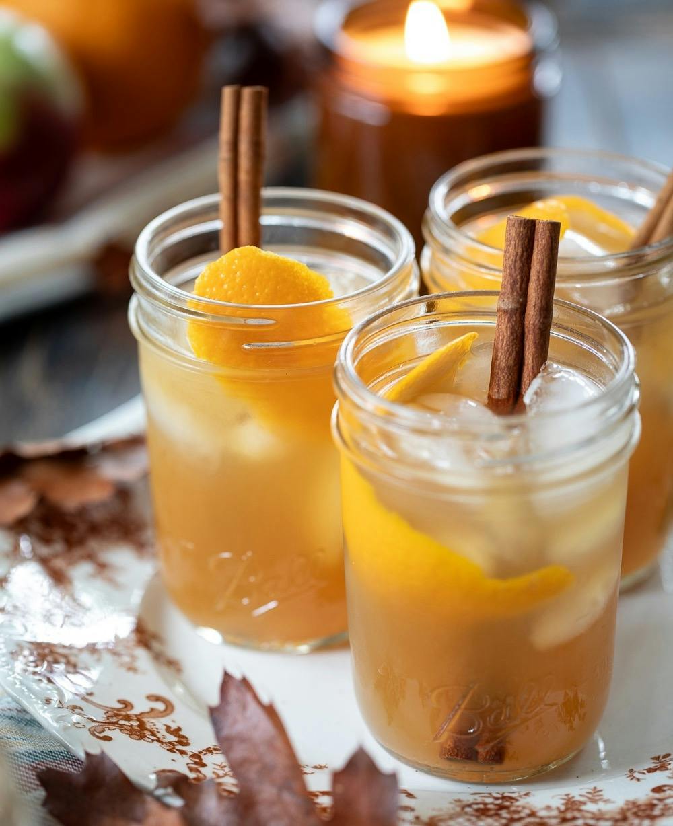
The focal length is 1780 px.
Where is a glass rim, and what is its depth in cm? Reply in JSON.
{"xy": [441, 421], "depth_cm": 39.5}
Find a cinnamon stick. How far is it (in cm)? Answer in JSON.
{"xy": [512, 315], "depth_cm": 41.8}
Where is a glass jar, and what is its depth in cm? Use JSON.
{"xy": [481, 546], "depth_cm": 40.4}
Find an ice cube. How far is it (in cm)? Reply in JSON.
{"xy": [559, 401], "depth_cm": 41.1}
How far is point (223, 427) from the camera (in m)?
0.465
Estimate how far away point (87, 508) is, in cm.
54.3
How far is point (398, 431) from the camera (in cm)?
40.0
